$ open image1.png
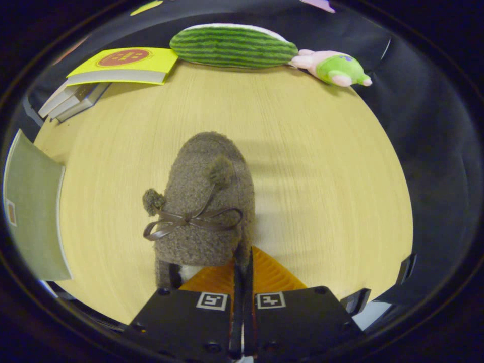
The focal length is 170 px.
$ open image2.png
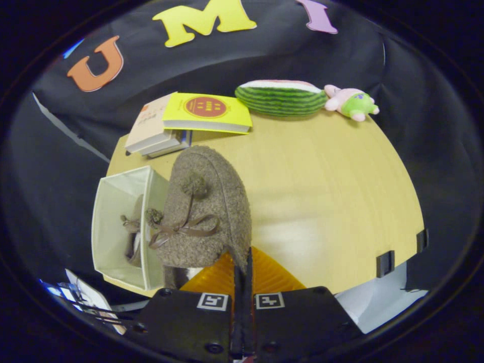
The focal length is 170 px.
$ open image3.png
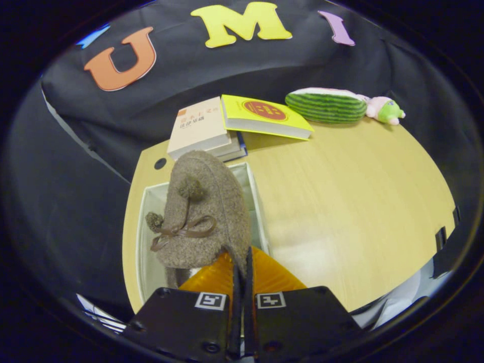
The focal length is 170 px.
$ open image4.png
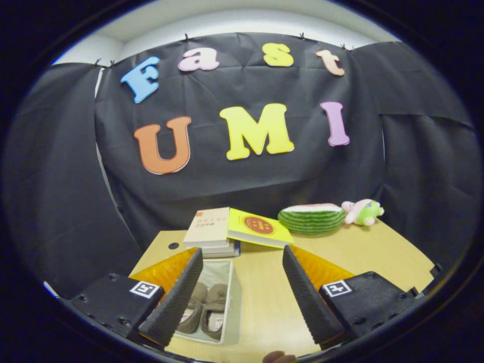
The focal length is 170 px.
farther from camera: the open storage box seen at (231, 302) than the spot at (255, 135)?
no
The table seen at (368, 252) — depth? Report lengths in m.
0.436 metres
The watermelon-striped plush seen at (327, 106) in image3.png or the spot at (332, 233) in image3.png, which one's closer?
the spot at (332, 233) in image3.png
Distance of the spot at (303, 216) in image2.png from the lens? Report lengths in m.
0.350 metres
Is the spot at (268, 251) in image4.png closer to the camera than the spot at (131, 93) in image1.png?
no
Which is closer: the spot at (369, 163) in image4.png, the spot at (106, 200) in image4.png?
the spot at (106, 200) in image4.png
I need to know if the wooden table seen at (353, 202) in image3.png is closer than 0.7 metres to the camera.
yes
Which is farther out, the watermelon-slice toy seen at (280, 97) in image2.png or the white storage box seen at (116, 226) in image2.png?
the watermelon-slice toy
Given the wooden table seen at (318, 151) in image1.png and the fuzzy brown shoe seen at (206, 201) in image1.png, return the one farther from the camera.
the wooden table
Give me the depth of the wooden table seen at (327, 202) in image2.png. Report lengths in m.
0.355 metres
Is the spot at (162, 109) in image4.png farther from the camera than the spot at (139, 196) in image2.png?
yes
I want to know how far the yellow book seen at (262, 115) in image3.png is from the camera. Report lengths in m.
0.403 metres
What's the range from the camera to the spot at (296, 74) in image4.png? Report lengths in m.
0.731 metres
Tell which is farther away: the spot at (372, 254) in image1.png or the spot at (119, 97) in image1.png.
the spot at (119, 97) in image1.png
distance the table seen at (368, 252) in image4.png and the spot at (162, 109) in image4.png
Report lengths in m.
1.228 metres
